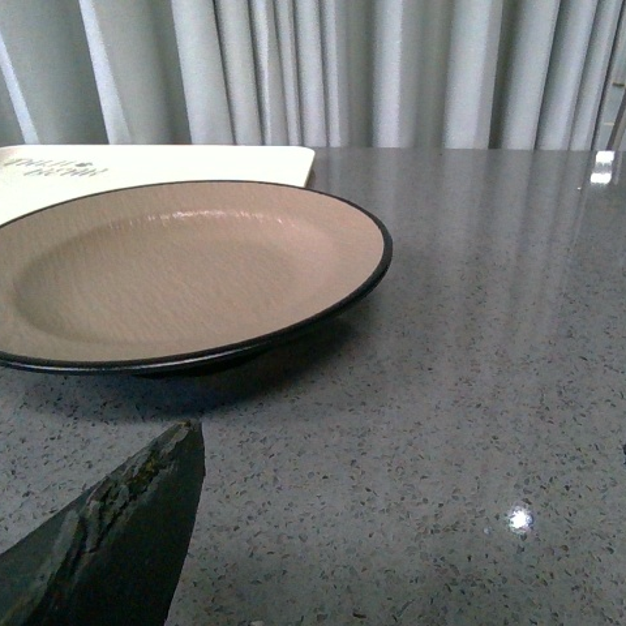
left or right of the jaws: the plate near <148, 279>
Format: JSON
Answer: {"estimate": "left"}
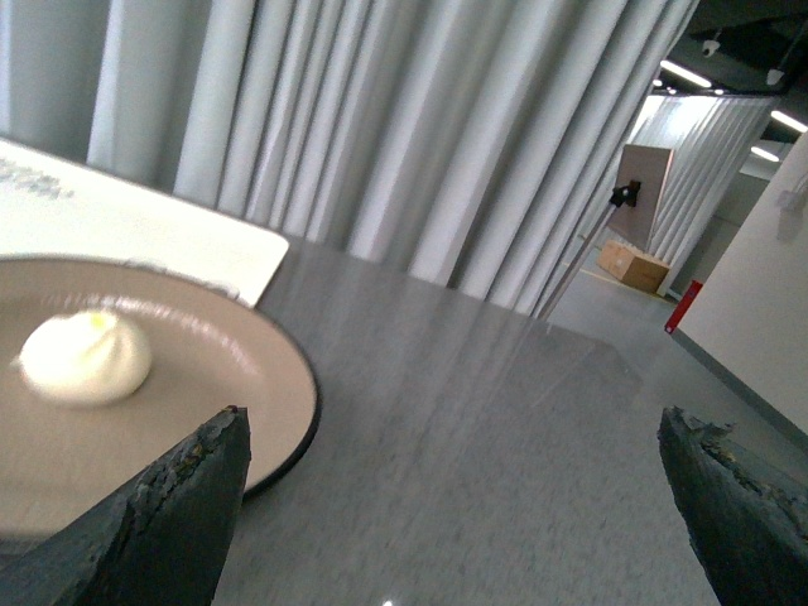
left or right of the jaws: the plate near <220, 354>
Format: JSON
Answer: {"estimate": "left"}
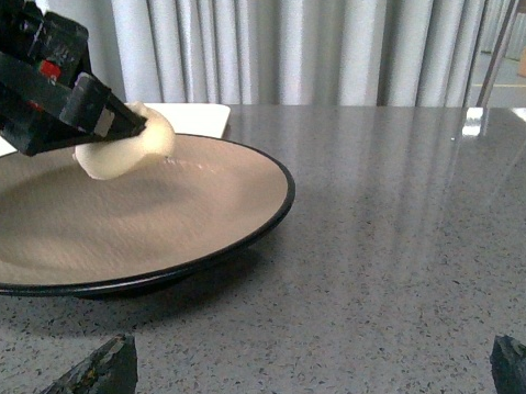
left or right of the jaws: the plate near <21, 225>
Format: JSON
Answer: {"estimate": "left"}
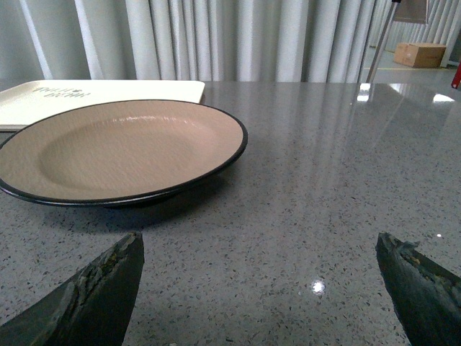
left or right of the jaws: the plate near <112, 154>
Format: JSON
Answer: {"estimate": "left"}
